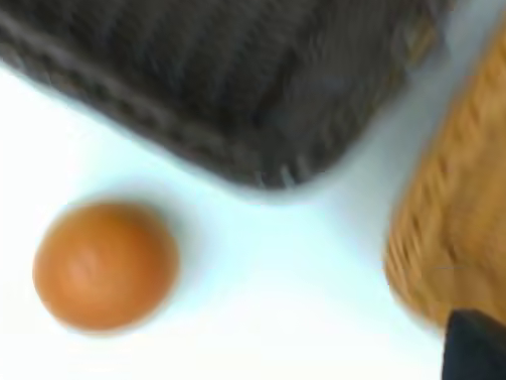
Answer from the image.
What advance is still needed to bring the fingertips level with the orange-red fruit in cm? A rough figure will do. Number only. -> 13
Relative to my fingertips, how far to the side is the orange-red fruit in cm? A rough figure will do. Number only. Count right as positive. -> -4
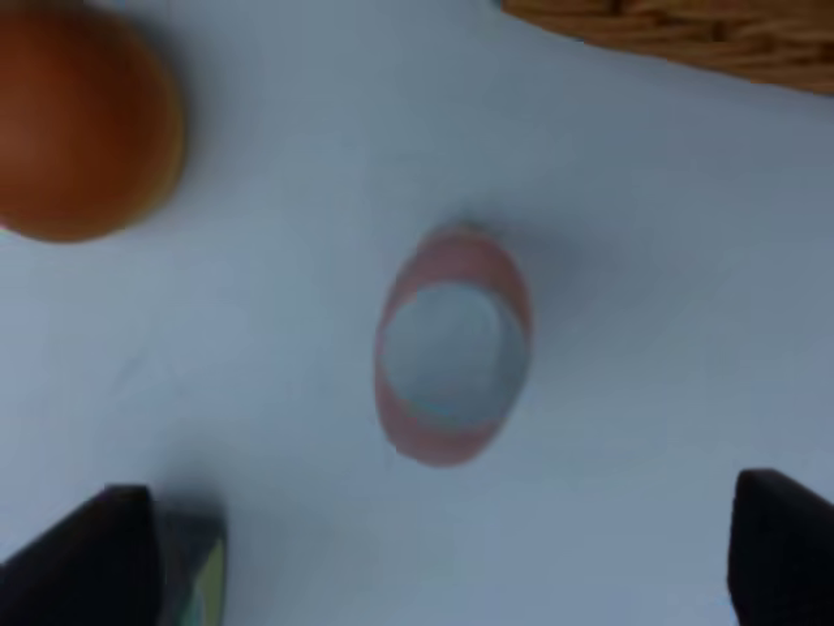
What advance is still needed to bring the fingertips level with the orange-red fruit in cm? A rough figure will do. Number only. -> 11
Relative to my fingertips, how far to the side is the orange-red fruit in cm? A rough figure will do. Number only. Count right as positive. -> -9
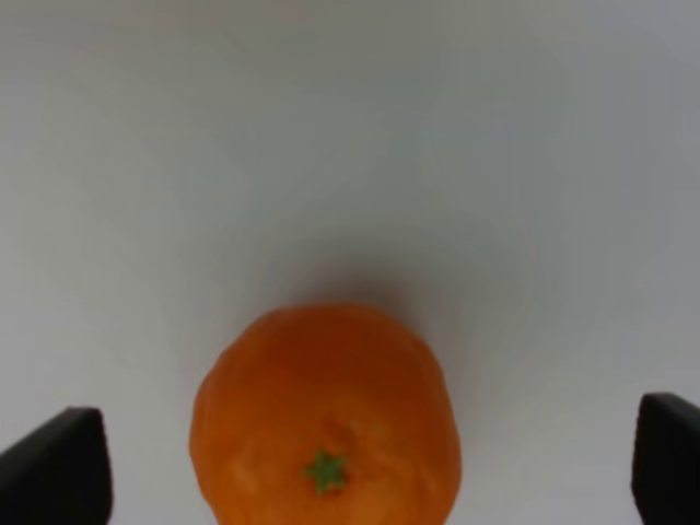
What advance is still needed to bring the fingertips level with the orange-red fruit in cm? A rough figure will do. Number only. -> 5
